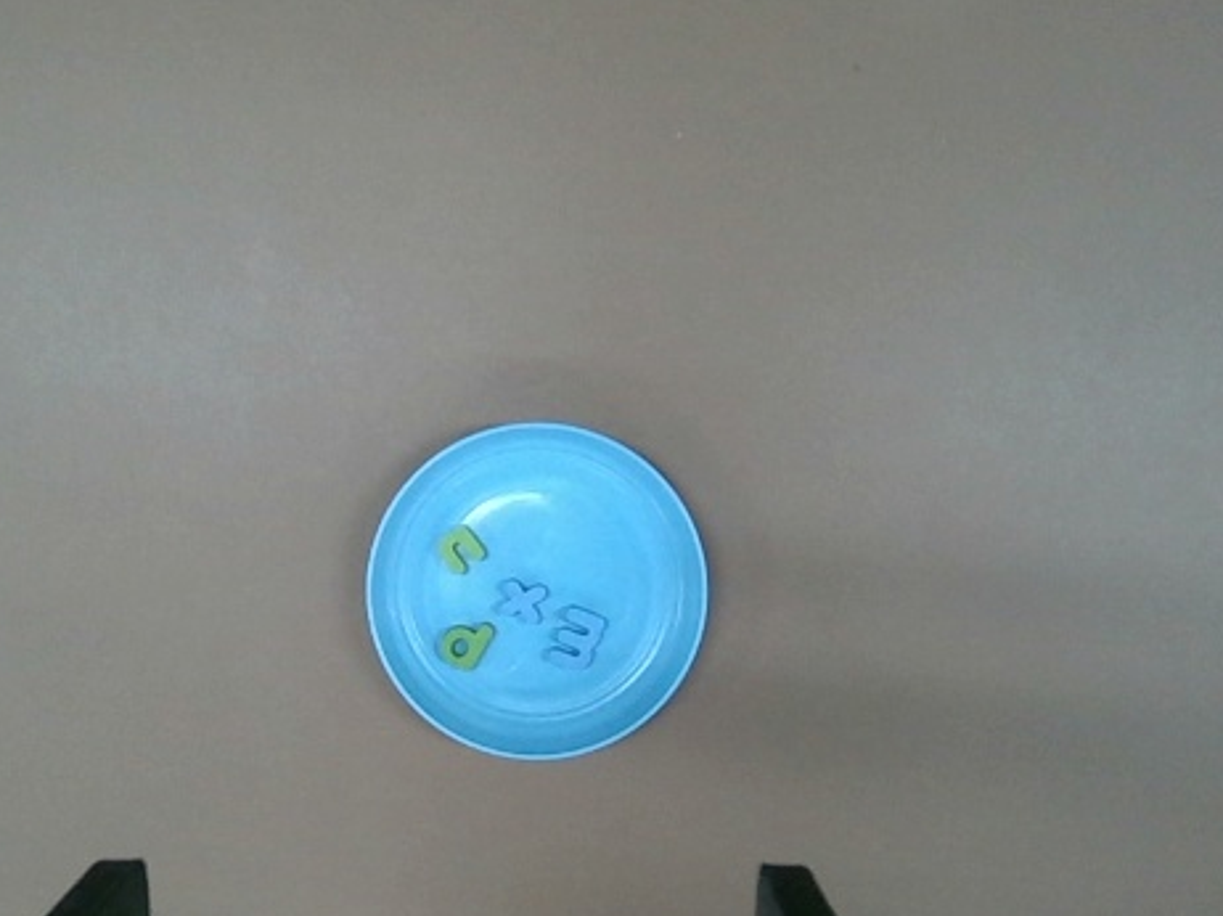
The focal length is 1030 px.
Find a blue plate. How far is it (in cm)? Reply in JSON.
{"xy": [655, 514], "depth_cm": 60.9}
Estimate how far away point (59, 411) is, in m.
0.617
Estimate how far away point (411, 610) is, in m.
0.619
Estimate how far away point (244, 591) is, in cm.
62.8
